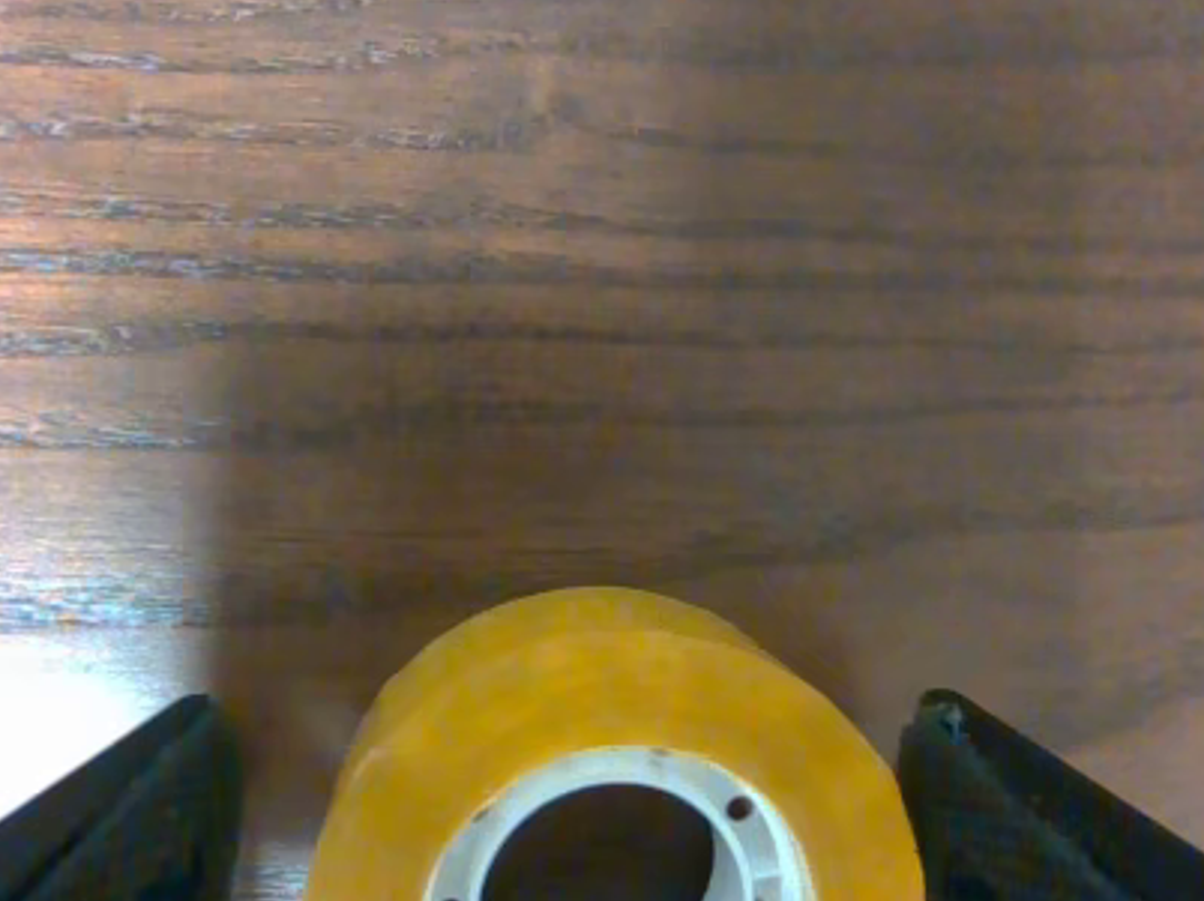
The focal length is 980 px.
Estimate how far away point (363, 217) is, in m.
0.099
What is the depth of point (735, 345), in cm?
10.3
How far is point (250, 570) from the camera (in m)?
0.098
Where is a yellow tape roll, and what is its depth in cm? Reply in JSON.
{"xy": [597, 686], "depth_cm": 8.0}
